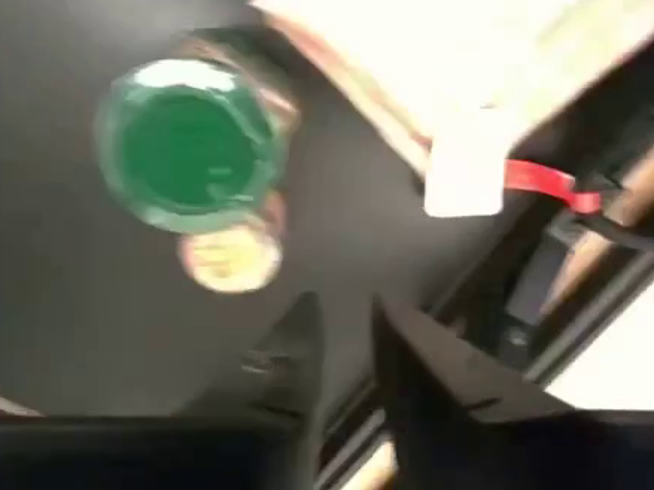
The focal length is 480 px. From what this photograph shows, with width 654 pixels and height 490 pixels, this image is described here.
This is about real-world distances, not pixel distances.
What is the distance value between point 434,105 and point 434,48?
0.024 metres

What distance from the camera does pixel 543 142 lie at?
0.228 metres

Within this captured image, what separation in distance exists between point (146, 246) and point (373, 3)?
16.3cm

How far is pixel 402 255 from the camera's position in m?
0.260

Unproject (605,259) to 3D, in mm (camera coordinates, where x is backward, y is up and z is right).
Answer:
(-248, -7, 140)

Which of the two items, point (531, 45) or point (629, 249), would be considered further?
point (629, 249)

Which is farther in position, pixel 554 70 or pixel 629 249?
pixel 629 249

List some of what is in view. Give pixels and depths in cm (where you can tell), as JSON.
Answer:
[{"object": "smaller brown jar", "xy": [230, 261], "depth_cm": 19.4}, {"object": "green-lidded jar", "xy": [191, 145]}]

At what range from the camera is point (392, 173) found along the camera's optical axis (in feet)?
0.788

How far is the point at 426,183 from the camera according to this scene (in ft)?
0.749

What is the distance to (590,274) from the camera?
0.253 m

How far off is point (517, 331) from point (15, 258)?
0.857 feet

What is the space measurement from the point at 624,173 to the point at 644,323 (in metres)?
0.094

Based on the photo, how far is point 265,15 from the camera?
20.8 centimetres

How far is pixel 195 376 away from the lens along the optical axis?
29.4cm

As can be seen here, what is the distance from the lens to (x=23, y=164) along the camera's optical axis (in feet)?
0.767

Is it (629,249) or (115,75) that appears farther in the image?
(629,249)

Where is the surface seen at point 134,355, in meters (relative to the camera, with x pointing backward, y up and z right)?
(-0.286, -0.066, -0.115)
